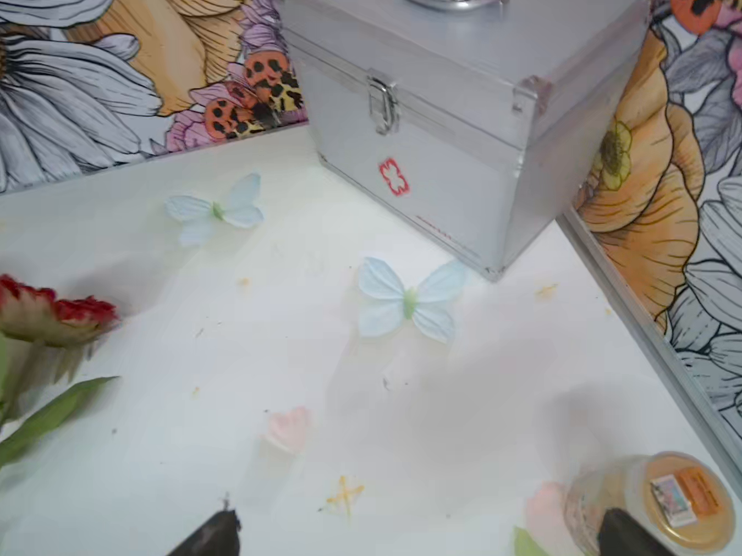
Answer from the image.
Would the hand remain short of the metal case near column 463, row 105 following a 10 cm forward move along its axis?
Yes.
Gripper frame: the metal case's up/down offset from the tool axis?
9.4 cm up.
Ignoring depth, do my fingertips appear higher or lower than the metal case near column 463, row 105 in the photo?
Lower.
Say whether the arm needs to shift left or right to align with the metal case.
Right.
